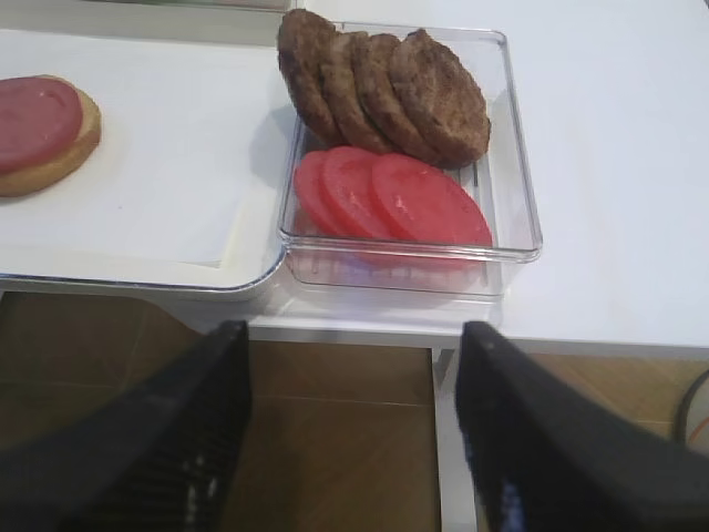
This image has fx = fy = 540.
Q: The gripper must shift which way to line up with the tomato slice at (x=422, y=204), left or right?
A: Right.
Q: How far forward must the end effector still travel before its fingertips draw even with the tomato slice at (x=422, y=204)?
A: Approx. 18.4cm.
